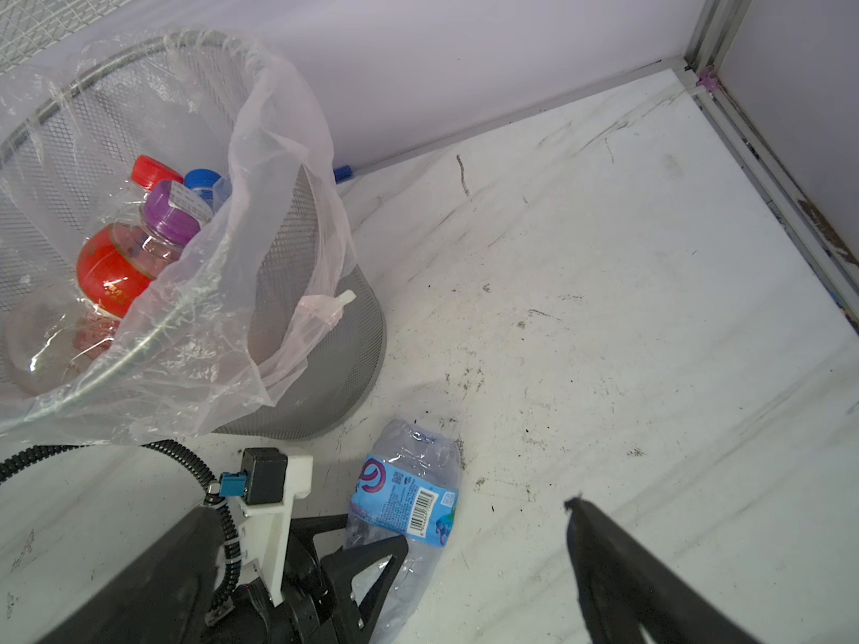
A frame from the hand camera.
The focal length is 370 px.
[INFO] the loose liner bag at pixel <268, 167> horizontal side vs hand: left
[INFO] the loose liner bag at pixel <268, 167> depth value: 159 mm
[INFO] gripper-frame up/down to the loose liner bag at pixel <268, 167>: up 69 mm
